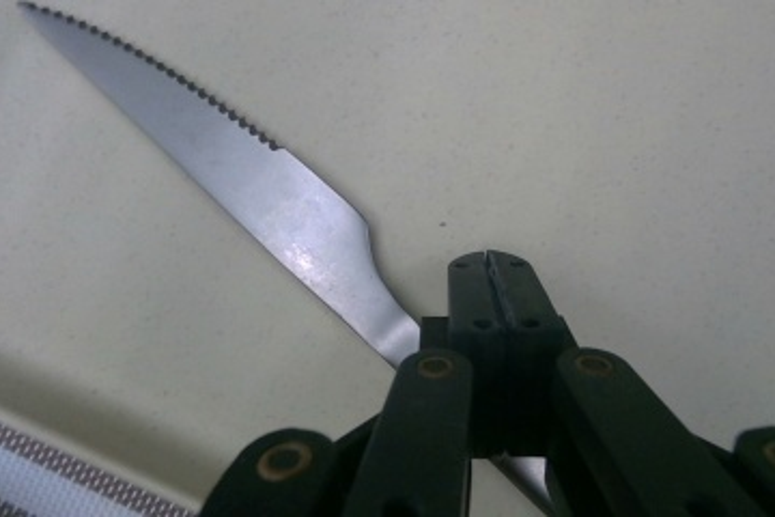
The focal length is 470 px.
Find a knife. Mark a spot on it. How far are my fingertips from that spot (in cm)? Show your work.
Where the fingertips would meet: pixel (487, 289), depth ≈ 11.4 cm
Knife: pixel (291, 210), depth ≈ 11.7 cm
Ahead = object depth − fingertip depth = 11.7 − 11.4 = 0.3 cm
Right of the fingertips ≈ -4.9 cm
Down from the fingertips ≈ -2.0 cm
Total distance = √(ahead² + right² + down²) = √(0.3² + (-4.9)² + (-2.0)²) = 5.3 cm
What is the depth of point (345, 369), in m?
0.116
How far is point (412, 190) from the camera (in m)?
0.117
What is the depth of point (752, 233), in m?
0.117
